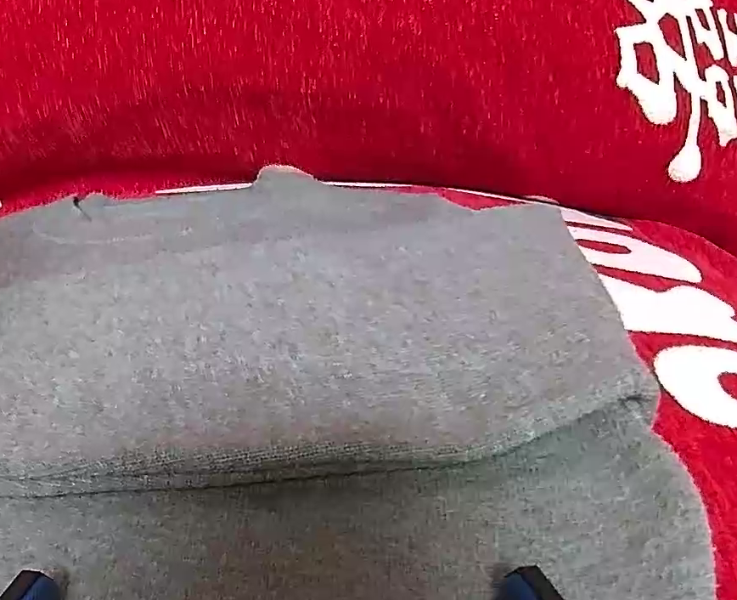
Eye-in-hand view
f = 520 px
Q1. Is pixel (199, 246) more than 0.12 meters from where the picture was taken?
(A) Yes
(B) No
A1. (A)

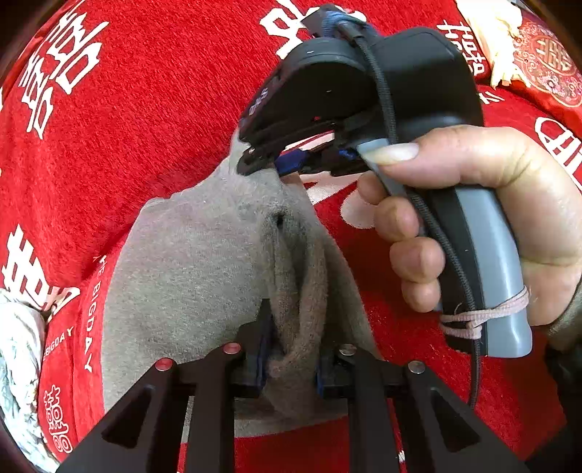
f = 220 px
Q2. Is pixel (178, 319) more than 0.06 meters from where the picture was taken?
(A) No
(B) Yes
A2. (B)

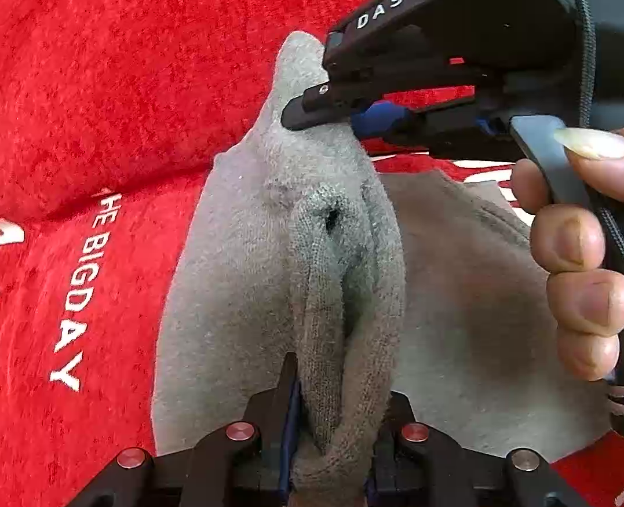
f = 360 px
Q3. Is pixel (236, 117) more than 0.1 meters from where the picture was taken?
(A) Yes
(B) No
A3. (A)

